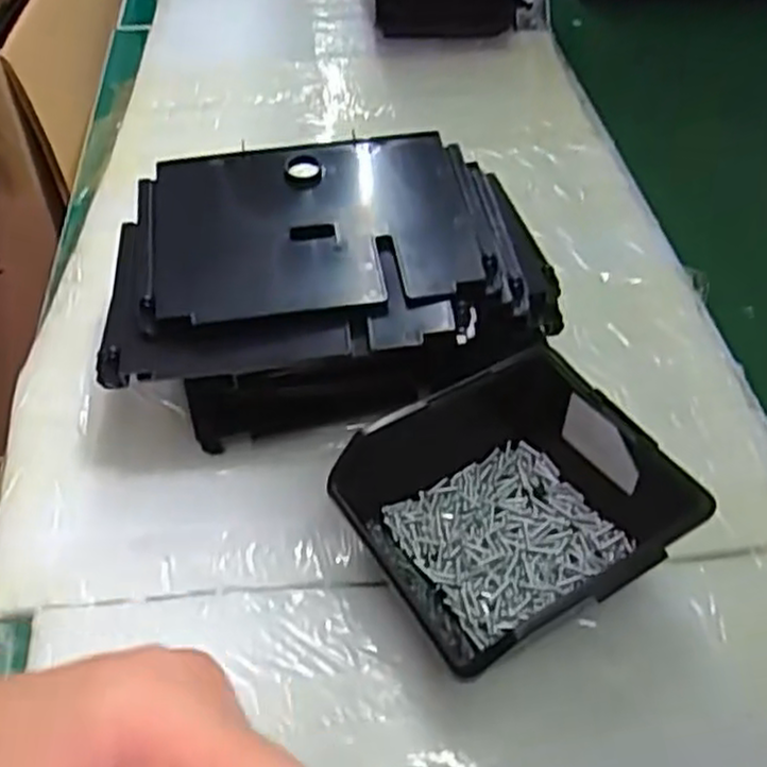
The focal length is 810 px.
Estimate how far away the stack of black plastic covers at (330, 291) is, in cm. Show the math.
Opposite edges: (95, 373), (542, 253)
Physical span ~ 26.0 cm
Span in the image = sqrt((542 - 95)**2 + (373 - 253)**2) = 463 px
Depth = focal length * physical span / span in the image = 810 * 26.0 / 463 = 45.5 cm
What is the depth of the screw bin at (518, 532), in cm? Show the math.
Opposite edges: (394, 587), (632, 420)
Physical span ~ 13.7 cm
Span in the image = sqrt((632 - 394)**2 + (587 - 420)**2) = 291 px
Depth = focal length * physical span / span in the image = 810 * 13.7 / 291 = 38.1 cm
